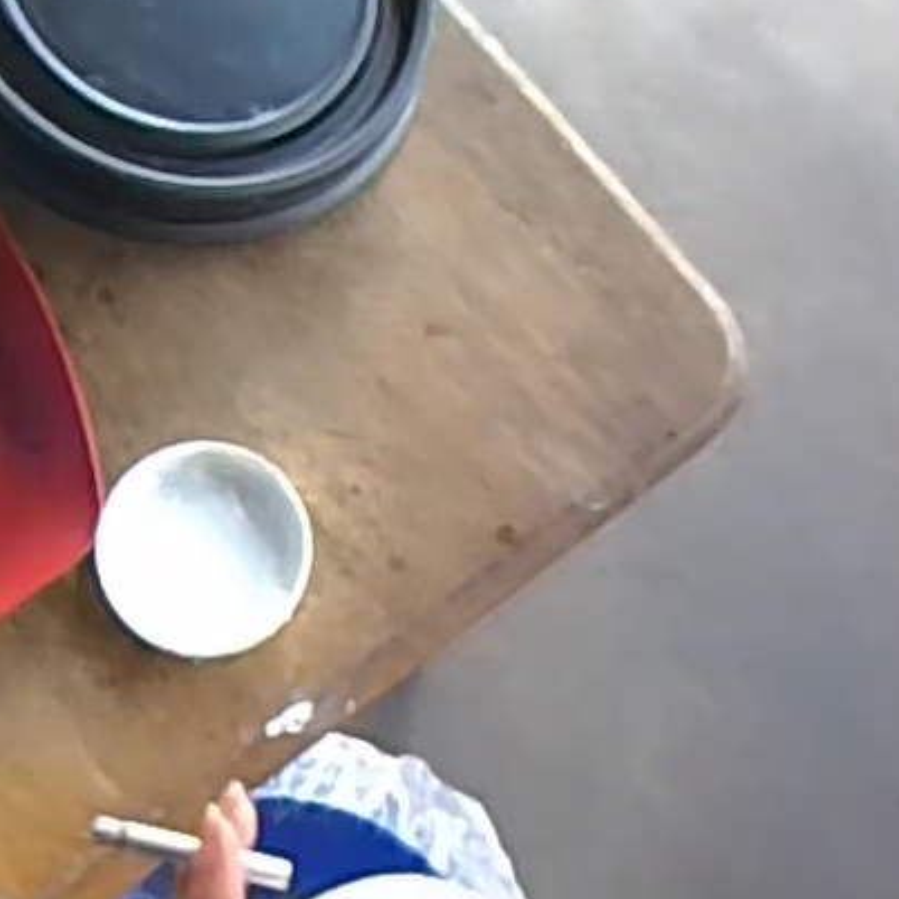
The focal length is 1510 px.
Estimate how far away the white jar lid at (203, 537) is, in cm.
67.2
